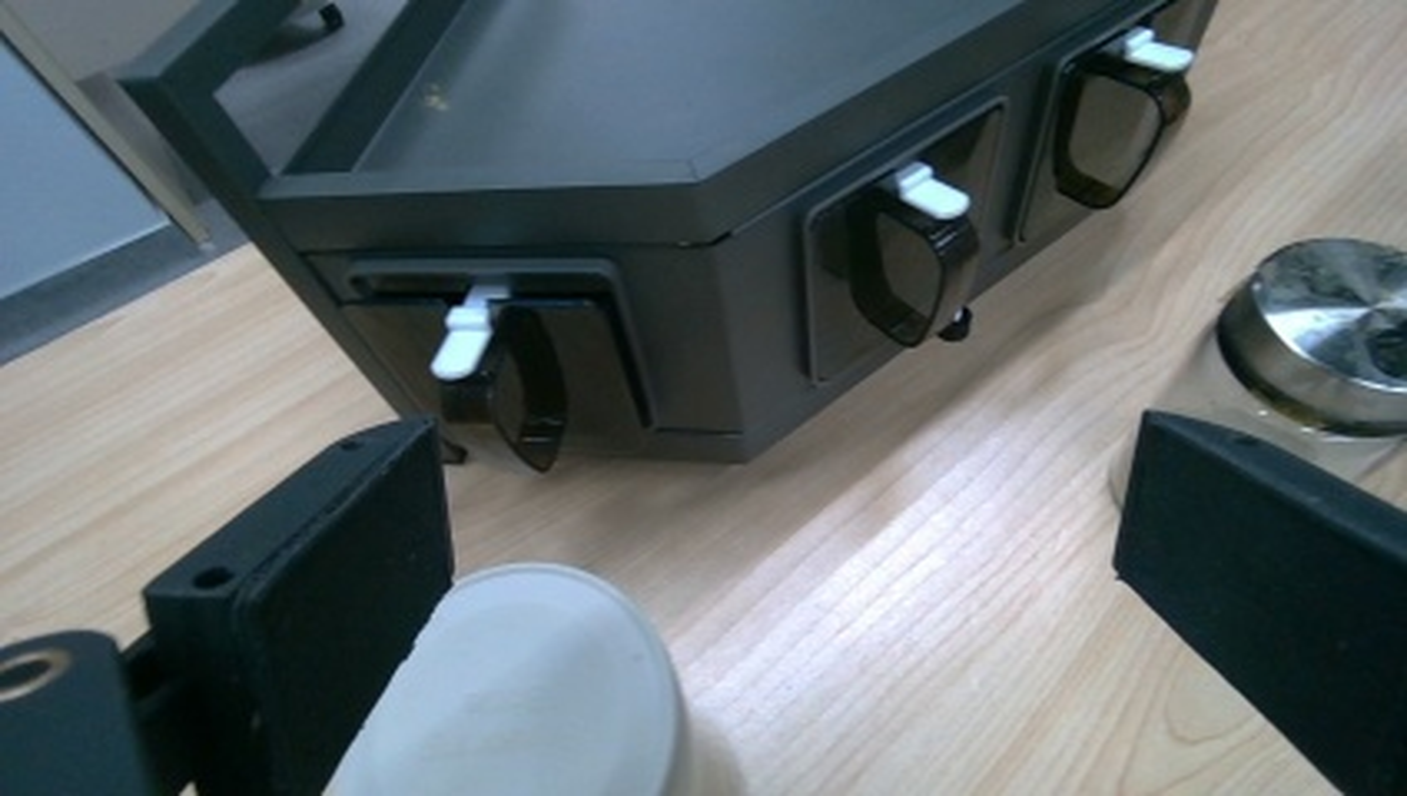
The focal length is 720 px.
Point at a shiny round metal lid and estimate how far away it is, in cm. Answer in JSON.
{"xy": [1312, 326], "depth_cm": 16.8}
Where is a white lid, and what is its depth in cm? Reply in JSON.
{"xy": [529, 704], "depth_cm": 11.0}
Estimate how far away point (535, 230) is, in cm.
17.6
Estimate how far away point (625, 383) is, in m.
0.210
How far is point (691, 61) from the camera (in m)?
0.231
